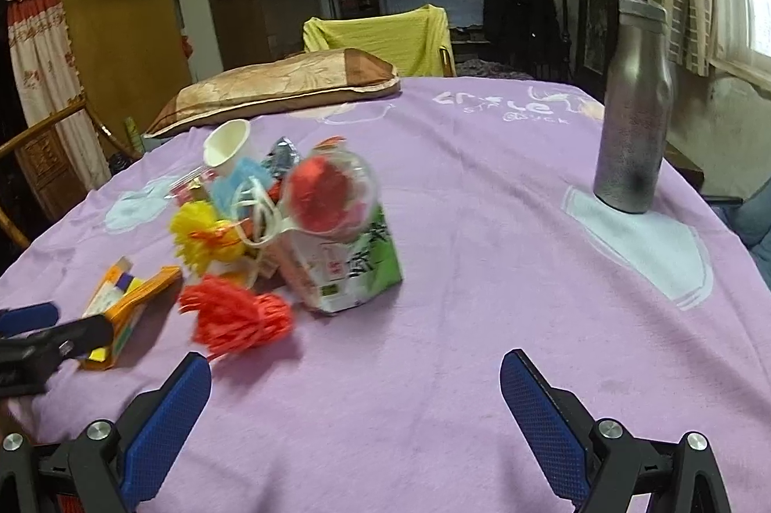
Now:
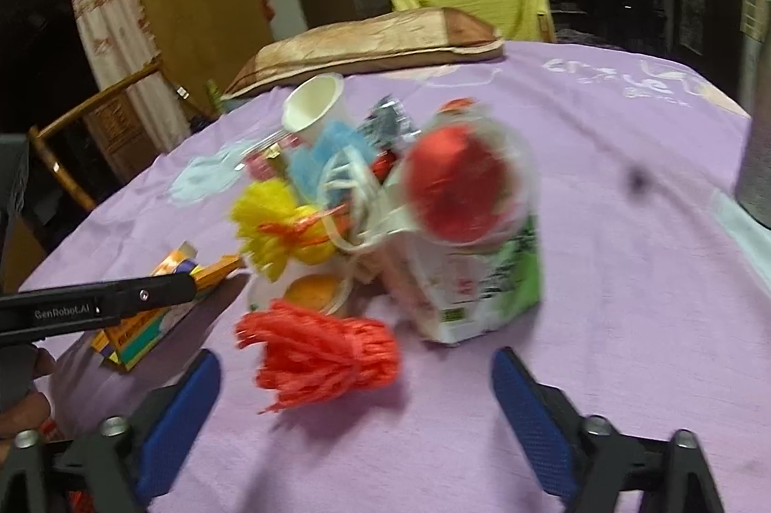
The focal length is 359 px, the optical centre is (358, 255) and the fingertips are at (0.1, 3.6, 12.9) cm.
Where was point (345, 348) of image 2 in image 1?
[253, 308]
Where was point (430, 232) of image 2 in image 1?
[305, 228]
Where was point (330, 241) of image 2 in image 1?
[241, 241]
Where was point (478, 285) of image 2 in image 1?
[344, 266]
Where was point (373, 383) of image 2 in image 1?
[274, 336]
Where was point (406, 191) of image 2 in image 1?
[288, 203]
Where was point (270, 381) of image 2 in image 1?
[203, 336]
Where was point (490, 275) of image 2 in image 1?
[352, 258]
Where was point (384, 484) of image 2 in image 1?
[291, 407]
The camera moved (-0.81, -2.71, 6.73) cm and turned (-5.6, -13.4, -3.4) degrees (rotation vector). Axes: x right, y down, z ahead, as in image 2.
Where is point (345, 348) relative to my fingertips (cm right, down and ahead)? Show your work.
Match in image 1: (253, 308)
Lens distortion: small
Corrected for the turn = (253, 308) rotated by (5.6, 13.4, 3.4) degrees = (339, 267)
Parallax in y = 267 - 348 = -81 px
Pixels from centre = 267 - 255 = 12 px
Depth = (focal length × move down - pixels from centre × move ahead) / parallax = (359 × (-2.71) - 12 × 6.73) / (-81) = (-972.89 - 80.76) / (-81) = -1053.65 / (-81) = 13.0 cm
Right of the camera = (x - centre x) × depth / focal length = (345 - 358) × 13.0 / 359 = -0.5 cm
Down from the camera = (y - centre y) × depth / focal length = (348 - 255) × 13.0 / 359 = 3.4 cm
From the fingertips = (right, down, depth) - fingertips = (-0.5, 3.4, 13.0) - (0.1, 3.6, 12.9) = (-0.6, -0.2, 0.1) cm
Between the fingers? yes
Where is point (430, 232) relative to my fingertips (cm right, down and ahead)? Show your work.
Match in image 1: (305, 228)
Lens distortion: small
Corrected for the turn = (305, 228) rotated by (5.6, 13.4, 3.4) degrees = (392, 192)
Parallax in y = 192 - 232 = -40 px
Pixels from centre = 192 - 255 = -63 px
Depth = (focal length × move down - pixels from centre × move ahead) / parallax = (359 × (-2.71) - (-63) × 6.73) / (-40) = (-972.89 - (-423.99)) / (-40) = -548.9 / (-40) = 13.7 cm
Right of the camera = (x - centre x) × depth / focal length = (430 - 358) × 13.7 / 359 = 2.7 cm
Down from the camera = (y - centre y) × depth / focal length = (232 - 255) × 13.7 / 359 = -0.9 cm
From the fingertips = (right, down, depth) - fingertips = (2.7, -0.9, 13.7) - (0.1, 3.6, 12.9) = (2.6, -4.5, 0.8) cm
Between the fingers? no
